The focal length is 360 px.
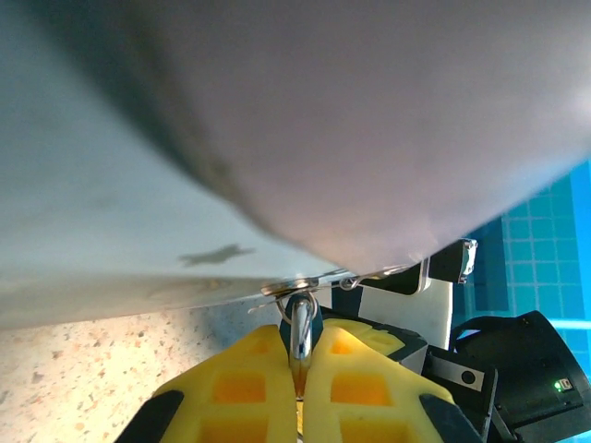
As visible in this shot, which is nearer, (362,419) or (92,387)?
(362,419)

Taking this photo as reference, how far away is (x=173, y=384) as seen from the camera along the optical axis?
2.58 inches

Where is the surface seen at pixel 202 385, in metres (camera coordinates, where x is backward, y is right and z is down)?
(-0.065, -0.017, 0.030)

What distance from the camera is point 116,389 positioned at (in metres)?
0.122

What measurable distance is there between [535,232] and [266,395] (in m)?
0.685

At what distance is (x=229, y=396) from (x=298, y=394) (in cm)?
1.3

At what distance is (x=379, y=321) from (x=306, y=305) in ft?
0.444

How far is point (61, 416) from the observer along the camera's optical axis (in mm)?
101

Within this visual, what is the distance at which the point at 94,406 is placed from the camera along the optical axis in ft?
0.370

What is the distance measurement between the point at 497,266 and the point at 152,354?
2.054 ft

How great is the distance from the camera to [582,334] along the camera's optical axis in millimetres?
573

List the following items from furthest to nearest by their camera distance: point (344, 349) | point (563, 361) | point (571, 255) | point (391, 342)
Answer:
point (571, 255) > point (563, 361) > point (391, 342) > point (344, 349)

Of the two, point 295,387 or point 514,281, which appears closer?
point 295,387

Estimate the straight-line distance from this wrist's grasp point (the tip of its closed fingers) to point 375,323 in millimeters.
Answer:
100

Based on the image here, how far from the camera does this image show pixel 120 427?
123mm

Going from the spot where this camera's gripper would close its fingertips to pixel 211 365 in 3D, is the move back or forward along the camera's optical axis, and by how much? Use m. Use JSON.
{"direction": "back", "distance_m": 0.021}

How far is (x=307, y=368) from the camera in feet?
0.231

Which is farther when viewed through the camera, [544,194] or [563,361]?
[544,194]

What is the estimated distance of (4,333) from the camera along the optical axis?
0.087 m

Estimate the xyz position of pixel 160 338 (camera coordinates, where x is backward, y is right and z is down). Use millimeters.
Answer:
(-148, -56, 48)

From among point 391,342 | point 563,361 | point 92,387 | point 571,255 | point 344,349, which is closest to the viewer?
point 344,349

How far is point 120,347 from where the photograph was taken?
0.125 m

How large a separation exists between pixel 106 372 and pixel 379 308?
0.463 ft

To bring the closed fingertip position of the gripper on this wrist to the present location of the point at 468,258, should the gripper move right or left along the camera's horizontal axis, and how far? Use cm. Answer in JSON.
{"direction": "right", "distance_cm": 9.1}

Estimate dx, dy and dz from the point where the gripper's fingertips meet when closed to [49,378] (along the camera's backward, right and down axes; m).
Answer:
(-0.005, -0.069, 0.009)

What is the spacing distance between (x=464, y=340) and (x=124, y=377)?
0.696ft

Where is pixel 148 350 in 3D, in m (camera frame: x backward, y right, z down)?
(-0.139, -0.057, 0.050)
